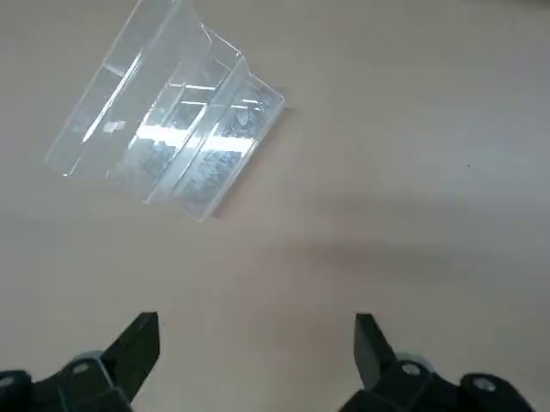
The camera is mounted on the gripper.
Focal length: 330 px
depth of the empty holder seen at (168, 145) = 463 millimeters.
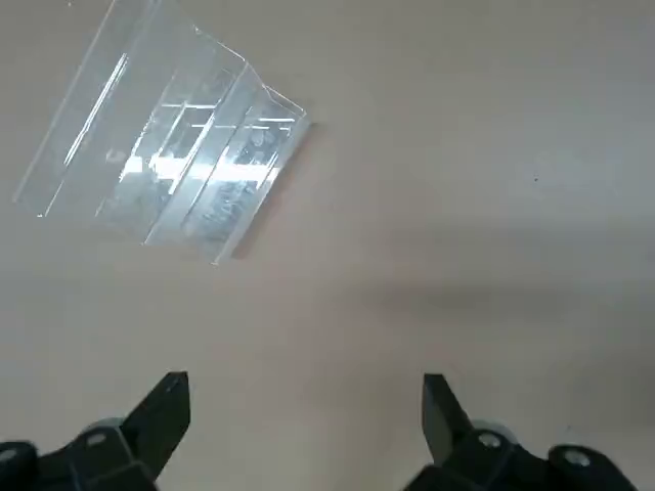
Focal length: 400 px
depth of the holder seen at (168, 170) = 467 millimeters.
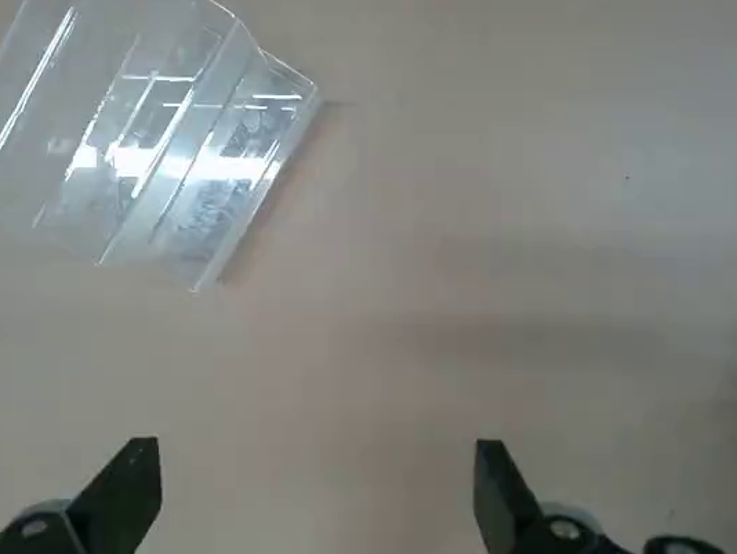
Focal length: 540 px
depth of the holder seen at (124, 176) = 453 millimeters.
